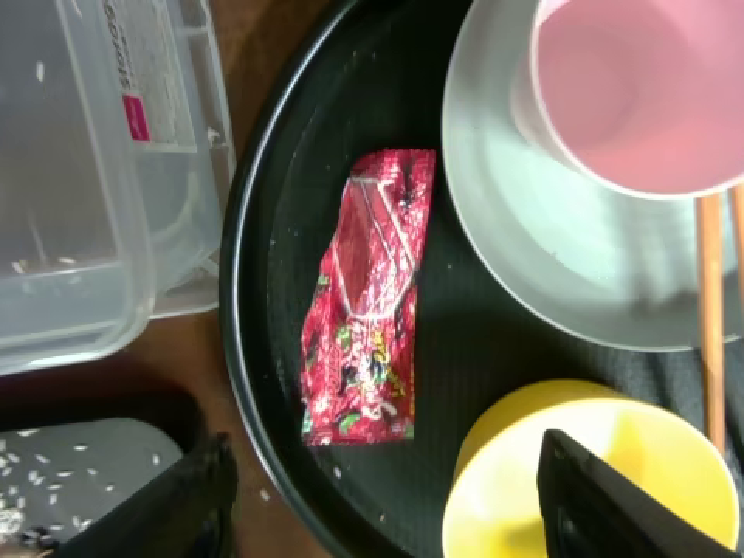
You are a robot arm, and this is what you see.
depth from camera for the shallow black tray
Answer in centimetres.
About 21.4 centimetres.
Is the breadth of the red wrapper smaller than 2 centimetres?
no
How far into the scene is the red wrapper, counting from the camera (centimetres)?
22.2 centimetres.
